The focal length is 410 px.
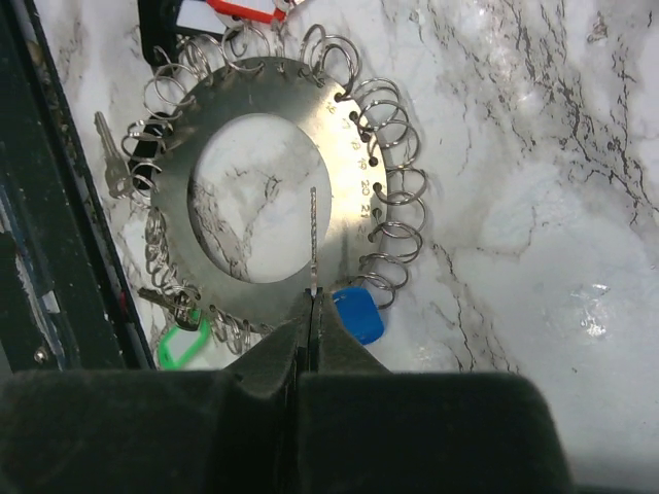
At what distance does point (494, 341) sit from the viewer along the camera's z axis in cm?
18.1

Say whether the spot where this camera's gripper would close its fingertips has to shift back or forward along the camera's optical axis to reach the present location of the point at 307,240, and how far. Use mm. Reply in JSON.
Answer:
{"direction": "forward", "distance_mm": 58}

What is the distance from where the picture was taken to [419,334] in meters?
0.193

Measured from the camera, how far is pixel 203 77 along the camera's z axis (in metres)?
0.214

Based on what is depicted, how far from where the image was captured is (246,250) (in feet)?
0.727

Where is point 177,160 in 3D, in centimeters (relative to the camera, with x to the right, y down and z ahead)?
(-8.7, -5.0, 22.7)

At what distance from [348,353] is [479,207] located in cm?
11.1

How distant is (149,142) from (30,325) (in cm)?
18.5

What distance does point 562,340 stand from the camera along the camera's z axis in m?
0.170

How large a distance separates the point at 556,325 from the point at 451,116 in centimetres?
9.9

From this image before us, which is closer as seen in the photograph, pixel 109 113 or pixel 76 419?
pixel 76 419

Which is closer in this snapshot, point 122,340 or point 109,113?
point 109,113

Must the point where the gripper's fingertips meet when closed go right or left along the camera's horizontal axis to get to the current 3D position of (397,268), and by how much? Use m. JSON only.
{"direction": "right", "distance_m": 0.037}

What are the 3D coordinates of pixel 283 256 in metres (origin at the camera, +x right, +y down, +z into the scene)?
(-0.026, 0.004, 0.214)

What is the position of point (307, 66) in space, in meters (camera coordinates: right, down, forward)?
(-0.012, -0.086, 0.190)

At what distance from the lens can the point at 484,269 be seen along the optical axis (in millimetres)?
177

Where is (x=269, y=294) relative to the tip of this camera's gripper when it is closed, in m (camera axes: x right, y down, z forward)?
(-0.028, 0.005, 0.070)

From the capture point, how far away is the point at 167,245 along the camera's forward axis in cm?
24.1

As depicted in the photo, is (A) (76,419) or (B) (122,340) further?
(B) (122,340)

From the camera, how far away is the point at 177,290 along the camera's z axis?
0.800 feet

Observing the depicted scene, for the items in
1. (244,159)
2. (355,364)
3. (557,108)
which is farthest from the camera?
(244,159)

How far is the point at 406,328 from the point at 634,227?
10.2cm

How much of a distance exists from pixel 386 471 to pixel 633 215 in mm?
170

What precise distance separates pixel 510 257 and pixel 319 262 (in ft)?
0.292

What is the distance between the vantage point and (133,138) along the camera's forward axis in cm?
23.3

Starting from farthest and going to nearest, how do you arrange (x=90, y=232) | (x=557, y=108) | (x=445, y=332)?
1. (x=90, y=232)
2. (x=445, y=332)
3. (x=557, y=108)

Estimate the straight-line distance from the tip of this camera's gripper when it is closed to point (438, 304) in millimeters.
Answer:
67
